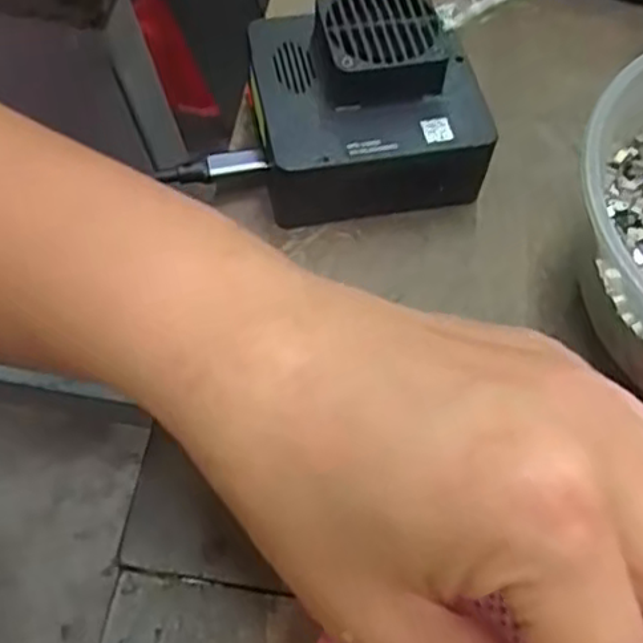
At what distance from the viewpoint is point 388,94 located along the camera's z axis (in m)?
0.28

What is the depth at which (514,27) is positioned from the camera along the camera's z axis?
1.133 ft

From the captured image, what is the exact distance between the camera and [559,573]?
13.5 centimetres

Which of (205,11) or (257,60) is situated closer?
(257,60)

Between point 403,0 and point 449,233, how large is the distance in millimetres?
83

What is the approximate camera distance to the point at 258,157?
0.29 m

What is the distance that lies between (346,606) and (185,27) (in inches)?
46.93

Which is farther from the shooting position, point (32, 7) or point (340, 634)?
point (32, 7)

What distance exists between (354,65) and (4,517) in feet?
2.70

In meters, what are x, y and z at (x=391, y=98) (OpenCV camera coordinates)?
(0.024, -0.077, 0.280)

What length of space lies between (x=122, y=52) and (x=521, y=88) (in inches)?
11.36

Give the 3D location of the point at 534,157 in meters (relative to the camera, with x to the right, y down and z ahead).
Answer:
(0.084, -0.064, 0.317)

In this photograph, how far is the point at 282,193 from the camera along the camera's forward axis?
30.4cm

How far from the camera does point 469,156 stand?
278 mm

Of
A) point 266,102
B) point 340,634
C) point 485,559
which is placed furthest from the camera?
point 266,102

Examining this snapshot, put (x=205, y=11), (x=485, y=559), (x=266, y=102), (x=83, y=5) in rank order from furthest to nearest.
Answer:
(x=205, y=11), (x=83, y=5), (x=266, y=102), (x=485, y=559)

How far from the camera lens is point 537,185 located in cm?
31.1

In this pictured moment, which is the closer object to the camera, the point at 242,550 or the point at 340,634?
the point at 340,634

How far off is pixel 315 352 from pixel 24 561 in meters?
0.86

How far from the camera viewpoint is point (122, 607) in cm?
22.8

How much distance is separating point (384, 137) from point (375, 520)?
0.16 m

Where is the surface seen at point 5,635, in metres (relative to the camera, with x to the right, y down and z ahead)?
(-0.340, 0.339, 0.863)

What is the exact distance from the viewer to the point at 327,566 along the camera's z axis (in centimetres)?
15.3
